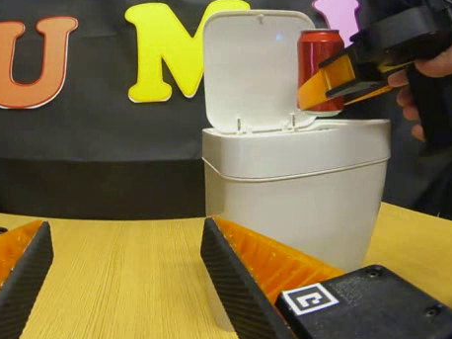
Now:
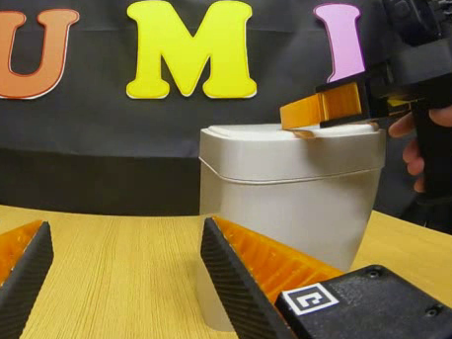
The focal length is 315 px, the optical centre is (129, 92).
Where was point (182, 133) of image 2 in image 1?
[186, 136]
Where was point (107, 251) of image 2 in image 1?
[116, 256]
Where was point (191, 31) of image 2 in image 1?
[190, 31]
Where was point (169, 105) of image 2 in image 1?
[172, 107]
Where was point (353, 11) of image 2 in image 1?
[352, 2]
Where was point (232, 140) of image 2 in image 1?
[232, 138]
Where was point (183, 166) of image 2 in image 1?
[187, 168]
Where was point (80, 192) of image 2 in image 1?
[88, 198]
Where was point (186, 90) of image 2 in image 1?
[188, 91]
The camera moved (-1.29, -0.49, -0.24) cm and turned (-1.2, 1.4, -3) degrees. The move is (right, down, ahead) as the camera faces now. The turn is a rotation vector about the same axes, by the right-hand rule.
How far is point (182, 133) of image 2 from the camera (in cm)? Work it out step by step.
Same point in image 1: (186, 136)
Lens distortion: too large to triangulate
Depth by eye: about 75.4 cm
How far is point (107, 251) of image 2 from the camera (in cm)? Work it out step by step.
Same point in image 1: (116, 256)
Lens distortion: too large to triangulate
Depth by eye: about 51.6 cm
